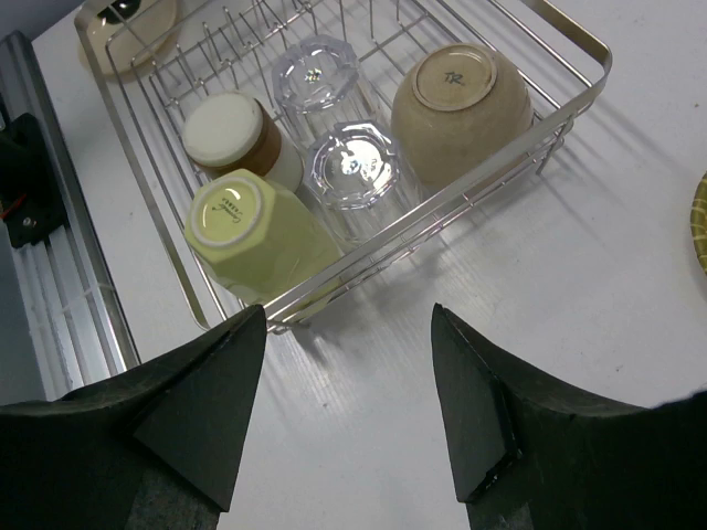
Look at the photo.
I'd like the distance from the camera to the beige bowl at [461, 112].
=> 30.0 centimetres
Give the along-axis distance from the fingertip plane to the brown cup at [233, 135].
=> 19.2 centimetres
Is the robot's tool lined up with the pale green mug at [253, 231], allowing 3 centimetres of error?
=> no
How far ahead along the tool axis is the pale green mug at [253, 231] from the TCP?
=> 9.4 centimetres
